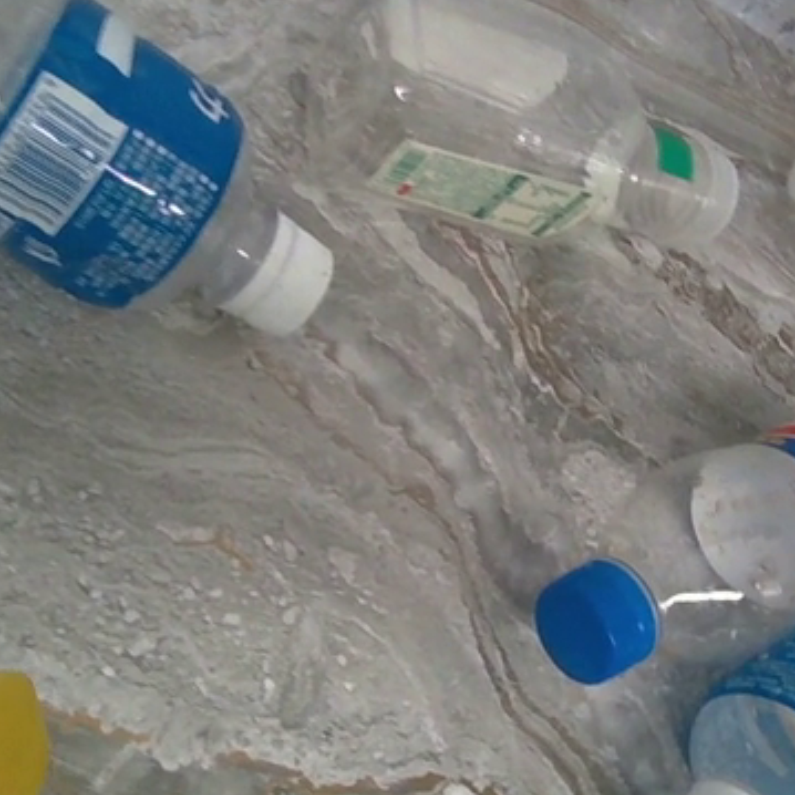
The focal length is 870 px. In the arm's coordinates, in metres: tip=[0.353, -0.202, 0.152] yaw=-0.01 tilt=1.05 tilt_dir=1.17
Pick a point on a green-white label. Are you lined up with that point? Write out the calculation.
Green-white label: pixel (470, 189)
Where the gripper would land, going straight down: (138, 785)
Gap right in the picture ≈ 0.065 m
Gap up in the picture ≈ 0.174 m
Picture right, in the arm's axes = (cos(yaw), sin(yaw)) = (cos(-0.01), sin(-0.01)) = (1.000, -0.010)
Picture up, in the arm's axes = (-sin(yaw), cos(yaw)) = (0.010, 1.000)
Move = gap right · picture right + gap up · picture up = 0.065 · (1.000, -0.010) + 0.174 · (0.010, 1.000) = (0.067, 0.173) m
Goal = tip + move = (0.353, -0.202) + (0.067, 0.173) = (0.420, -0.029) m
Length of the move = √(0.067² + 0.173²) = 0.186 m
Lined up (within 0.02 m)? 0.186 ≥ 0.02, so no
